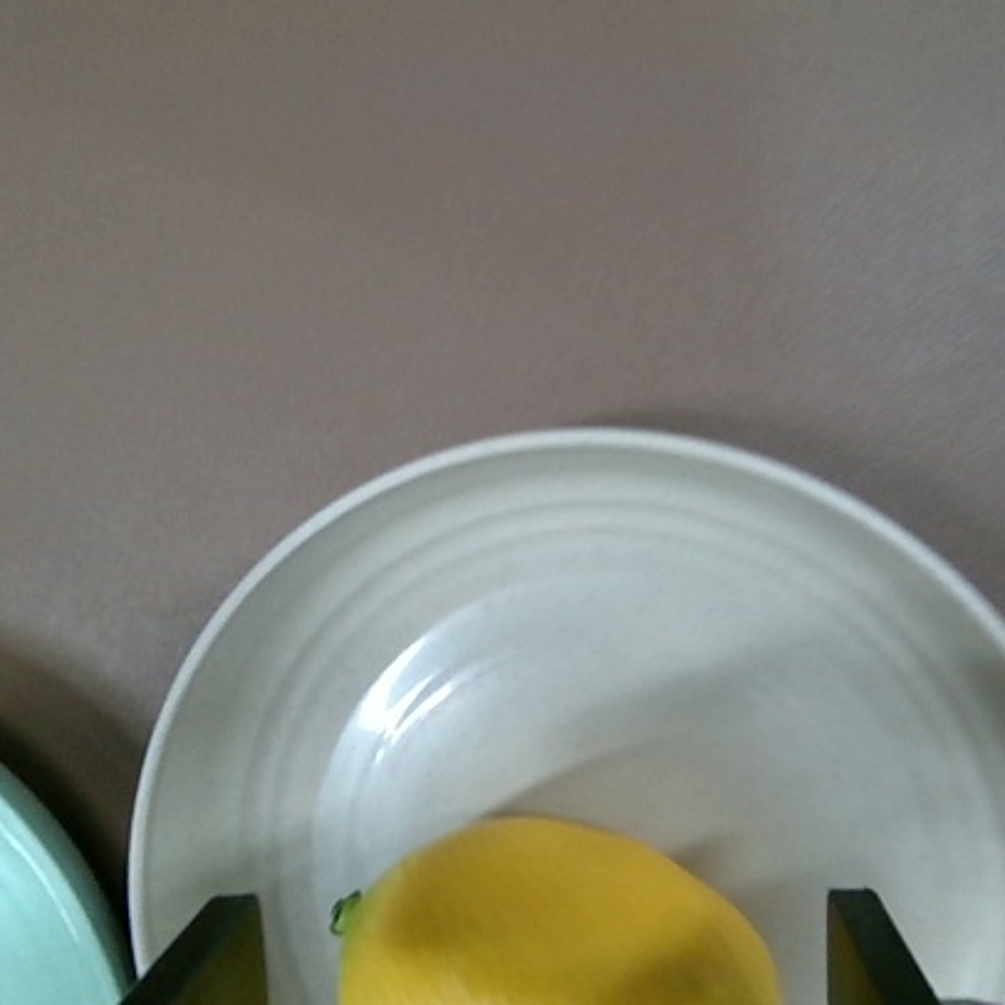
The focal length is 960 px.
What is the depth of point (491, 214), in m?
0.203
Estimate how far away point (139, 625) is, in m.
0.225
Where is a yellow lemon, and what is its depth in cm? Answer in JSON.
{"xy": [558, 988], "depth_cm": 15.7}
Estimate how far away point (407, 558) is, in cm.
19.7
